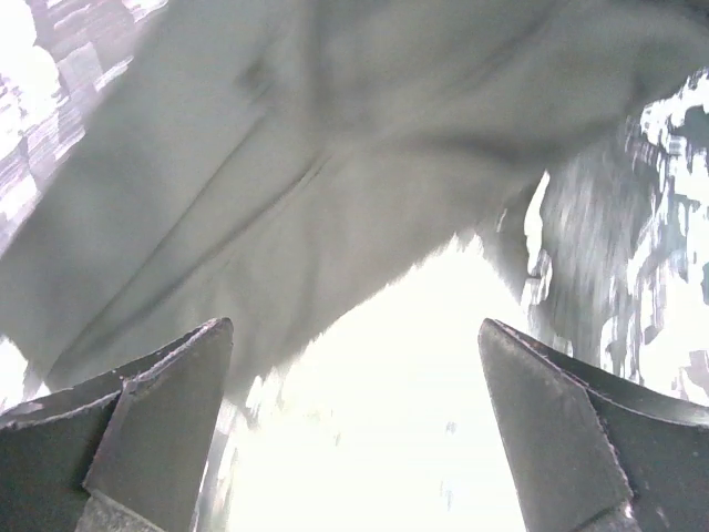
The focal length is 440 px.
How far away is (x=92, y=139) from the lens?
340 millimetres

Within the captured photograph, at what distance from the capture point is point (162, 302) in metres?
0.373

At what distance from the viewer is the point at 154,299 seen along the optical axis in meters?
0.374

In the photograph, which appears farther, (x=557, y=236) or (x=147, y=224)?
(x=147, y=224)

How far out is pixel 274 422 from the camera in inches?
15.14

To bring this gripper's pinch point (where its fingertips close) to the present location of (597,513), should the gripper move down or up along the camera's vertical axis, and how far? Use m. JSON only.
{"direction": "down", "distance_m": 0.025}

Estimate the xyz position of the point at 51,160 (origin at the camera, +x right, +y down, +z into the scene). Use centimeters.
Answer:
(-25.6, -9.2, 35.7)

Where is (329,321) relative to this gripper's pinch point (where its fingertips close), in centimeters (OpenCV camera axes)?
(-2.1, 2.0, 18.8)

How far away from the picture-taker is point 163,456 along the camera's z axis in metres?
0.098

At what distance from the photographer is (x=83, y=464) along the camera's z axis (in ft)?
0.229

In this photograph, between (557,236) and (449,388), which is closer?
(557,236)

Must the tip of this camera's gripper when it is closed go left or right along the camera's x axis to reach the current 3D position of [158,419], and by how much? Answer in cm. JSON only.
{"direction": "left", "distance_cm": 4.3}

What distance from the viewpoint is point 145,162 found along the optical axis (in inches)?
13.13

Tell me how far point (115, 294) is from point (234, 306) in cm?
11.9

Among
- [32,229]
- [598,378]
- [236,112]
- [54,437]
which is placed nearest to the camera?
[54,437]

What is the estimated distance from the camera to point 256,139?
1.000 ft

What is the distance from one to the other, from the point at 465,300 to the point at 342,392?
12.9 centimetres

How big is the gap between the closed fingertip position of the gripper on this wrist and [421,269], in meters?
0.163

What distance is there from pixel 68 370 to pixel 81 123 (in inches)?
9.77

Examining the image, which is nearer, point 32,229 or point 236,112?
point 236,112

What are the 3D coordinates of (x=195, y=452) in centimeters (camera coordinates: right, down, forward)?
(-4.4, 4.9, 11.6)

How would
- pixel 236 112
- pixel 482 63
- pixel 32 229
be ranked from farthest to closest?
pixel 32 229
pixel 236 112
pixel 482 63

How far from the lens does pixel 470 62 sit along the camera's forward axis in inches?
10.06

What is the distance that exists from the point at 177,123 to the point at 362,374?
0.772 feet

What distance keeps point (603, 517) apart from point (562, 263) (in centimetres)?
22.6

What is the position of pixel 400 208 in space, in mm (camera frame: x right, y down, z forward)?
(28, -42, 294)
